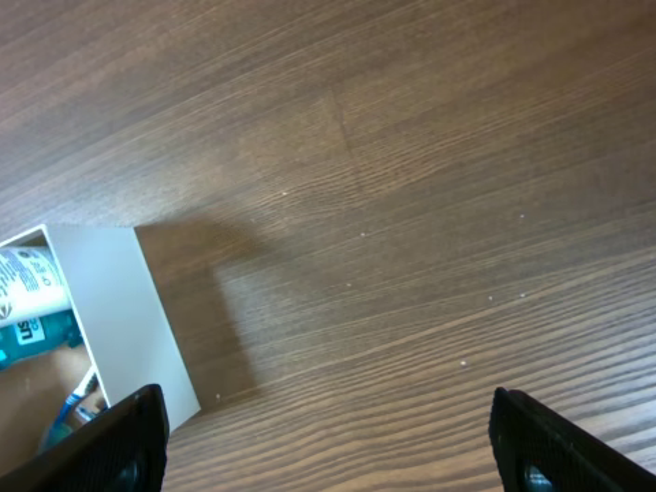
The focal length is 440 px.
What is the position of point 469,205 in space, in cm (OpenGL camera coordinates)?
(11.7, 3.3, -36.1)

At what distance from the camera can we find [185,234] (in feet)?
1.362

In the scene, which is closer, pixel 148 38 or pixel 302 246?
pixel 302 246

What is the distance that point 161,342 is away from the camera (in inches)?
15.71

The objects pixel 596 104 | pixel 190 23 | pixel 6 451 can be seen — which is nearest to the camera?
pixel 596 104

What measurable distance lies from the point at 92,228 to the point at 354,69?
0.851 ft

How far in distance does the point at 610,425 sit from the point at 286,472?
27.3cm

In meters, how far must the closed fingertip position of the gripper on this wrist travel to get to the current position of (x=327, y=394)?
0.309

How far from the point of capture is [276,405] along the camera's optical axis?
0.399 metres

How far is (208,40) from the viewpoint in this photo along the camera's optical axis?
40.9cm

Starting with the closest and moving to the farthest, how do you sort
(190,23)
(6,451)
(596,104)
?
(596,104), (190,23), (6,451)

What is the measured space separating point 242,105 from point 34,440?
0.394 m

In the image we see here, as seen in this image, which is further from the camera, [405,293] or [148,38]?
[148,38]

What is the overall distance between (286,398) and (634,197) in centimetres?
33.1

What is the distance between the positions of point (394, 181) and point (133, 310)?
9.71 inches

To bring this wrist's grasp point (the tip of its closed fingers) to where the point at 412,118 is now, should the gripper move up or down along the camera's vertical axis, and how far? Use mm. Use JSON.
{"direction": "up", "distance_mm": 142}

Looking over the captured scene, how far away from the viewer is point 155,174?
1.383ft

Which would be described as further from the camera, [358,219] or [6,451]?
[6,451]

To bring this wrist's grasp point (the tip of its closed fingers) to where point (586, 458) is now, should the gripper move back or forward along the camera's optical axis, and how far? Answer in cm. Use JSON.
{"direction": "back", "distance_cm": 3.3}

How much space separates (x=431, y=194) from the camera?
0.368 m

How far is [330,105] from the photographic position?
1.264 feet

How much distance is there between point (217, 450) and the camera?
0.411m

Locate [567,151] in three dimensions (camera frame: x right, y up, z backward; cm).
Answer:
(19.1, 7.5, -34.5)

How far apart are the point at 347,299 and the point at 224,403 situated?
15.1 centimetres

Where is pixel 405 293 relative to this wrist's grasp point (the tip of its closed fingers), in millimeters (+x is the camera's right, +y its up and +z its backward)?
(63, -5, -279)

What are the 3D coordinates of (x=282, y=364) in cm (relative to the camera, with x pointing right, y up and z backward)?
(-4.0, -10.5, -39.7)

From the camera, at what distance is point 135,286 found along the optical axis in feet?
1.297
